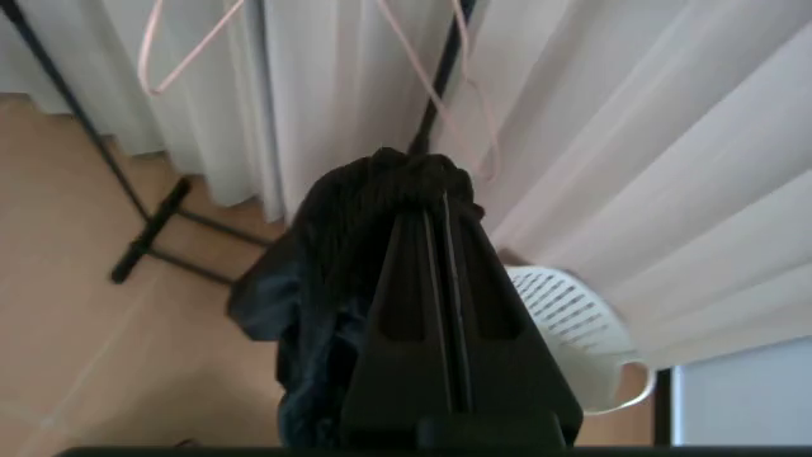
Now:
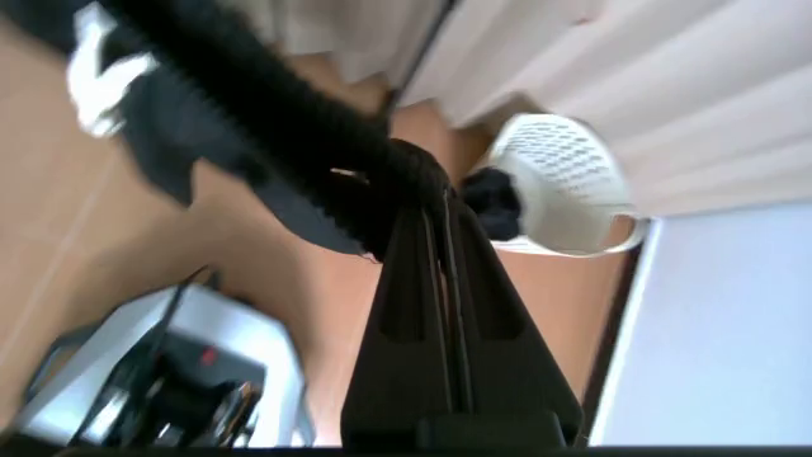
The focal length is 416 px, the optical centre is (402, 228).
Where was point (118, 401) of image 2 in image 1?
out of view
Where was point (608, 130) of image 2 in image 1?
[594, 277]
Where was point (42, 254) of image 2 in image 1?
[18, 435]
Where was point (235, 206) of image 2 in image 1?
[229, 373]
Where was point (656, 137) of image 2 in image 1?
[642, 280]
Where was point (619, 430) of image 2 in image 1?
out of view
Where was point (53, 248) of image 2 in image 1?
[33, 427]
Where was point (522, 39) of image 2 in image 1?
[492, 201]
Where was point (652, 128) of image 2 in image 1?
[635, 272]
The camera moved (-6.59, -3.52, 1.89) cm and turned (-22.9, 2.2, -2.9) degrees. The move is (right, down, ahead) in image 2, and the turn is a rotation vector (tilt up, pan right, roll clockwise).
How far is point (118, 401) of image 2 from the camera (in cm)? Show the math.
Same point in image 1: out of view, so can't triangulate
Depth ≈ 90.8 cm
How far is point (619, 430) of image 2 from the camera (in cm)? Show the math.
Same point in image 1: out of view, so can't triangulate
Depth ≈ 125.8 cm
